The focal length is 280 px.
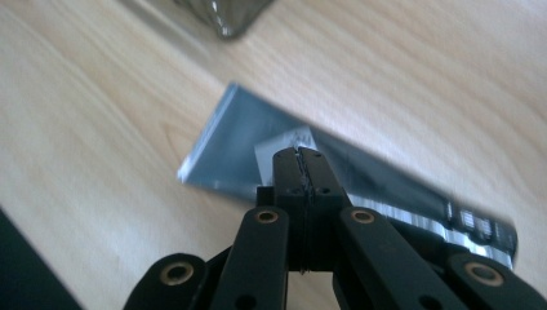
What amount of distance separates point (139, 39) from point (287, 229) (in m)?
0.165

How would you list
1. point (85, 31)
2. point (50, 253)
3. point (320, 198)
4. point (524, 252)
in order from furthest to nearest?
point (85, 31), point (50, 253), point (524, 252), point (320, 198)

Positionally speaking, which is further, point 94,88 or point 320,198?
point 94,88

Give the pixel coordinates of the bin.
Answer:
[226, 16]

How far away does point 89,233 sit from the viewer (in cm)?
15.6

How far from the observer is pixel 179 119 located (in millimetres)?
162

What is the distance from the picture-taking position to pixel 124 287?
0.149m

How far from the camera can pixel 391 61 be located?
15.6cm

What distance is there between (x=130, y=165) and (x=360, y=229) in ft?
0.459

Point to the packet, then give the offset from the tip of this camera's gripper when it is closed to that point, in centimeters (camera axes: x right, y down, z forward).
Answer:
(226, 149), offset (-3.4, -0.9, 3.9)

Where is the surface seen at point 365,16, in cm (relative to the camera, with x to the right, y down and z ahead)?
(5.4, -8.0, 16.2)

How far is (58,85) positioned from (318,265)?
0.627ft

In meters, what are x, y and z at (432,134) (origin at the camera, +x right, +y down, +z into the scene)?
(0.084, -0.010, 0.147)

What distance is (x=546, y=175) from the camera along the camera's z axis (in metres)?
0.138

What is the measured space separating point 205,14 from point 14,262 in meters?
0.176

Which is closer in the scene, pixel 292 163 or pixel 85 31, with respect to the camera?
pixel 292 163

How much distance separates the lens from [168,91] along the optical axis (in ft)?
0.545

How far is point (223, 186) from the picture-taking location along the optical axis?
15.0 centimetres

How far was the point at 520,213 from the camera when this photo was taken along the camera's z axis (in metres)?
0.137
